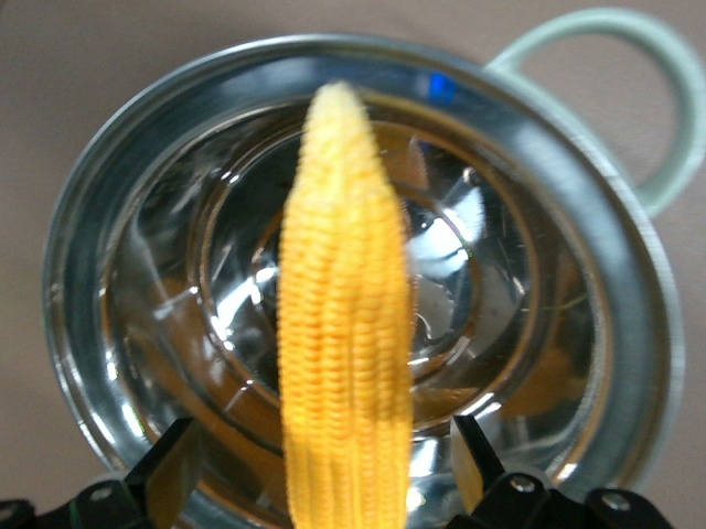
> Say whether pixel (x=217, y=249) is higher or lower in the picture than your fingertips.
higher
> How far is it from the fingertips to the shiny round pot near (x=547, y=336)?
12.0 centimetres
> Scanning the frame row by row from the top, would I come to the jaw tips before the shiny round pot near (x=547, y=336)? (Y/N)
N
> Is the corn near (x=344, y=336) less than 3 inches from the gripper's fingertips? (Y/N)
Y
